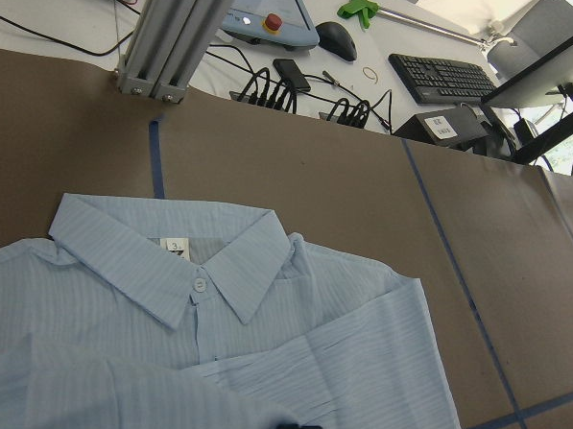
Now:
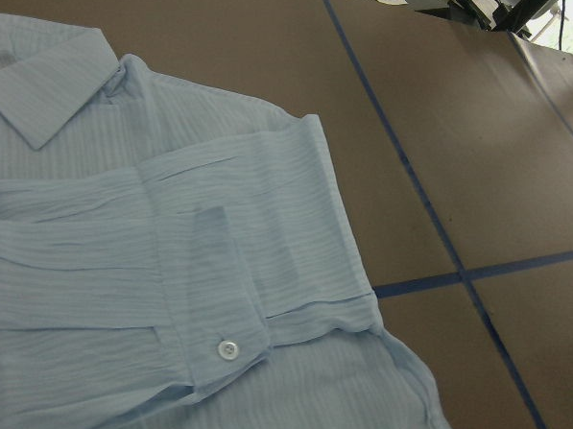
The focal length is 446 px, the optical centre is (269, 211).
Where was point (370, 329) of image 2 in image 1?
out of view
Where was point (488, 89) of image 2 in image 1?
[525, 227]
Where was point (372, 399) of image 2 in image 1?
out of view
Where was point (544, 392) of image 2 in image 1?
out of view
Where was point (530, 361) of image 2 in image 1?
out of view
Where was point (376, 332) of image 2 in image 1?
out of view
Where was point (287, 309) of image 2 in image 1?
out of view
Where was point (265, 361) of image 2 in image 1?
out of view
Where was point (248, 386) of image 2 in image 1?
out of view
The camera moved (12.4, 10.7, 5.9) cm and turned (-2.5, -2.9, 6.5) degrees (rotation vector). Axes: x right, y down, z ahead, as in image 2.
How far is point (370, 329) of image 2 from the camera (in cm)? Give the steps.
In image 1: out of view, so can't triangulate
Depth ~ 31.9 cm
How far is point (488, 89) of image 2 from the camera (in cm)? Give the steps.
In image 1: (525, 227)
Lens distortion: small
Corrected for the turn = (525, 227) rotated by (2.5, 2.9, -6.5) degrees = (555, 176)
Shift in y = 176 - 89 = 87 px
Pixels from centre = 176 - 211 = -35 px
Depth = (focal length * move down - pixels from centre * move ahead) / shift = (446 * 10.7 - (-35) * 5.9) / 87 = (4772.2 - (-206.5)) / 87 = 4978.7 / 87 = 57.2 cm
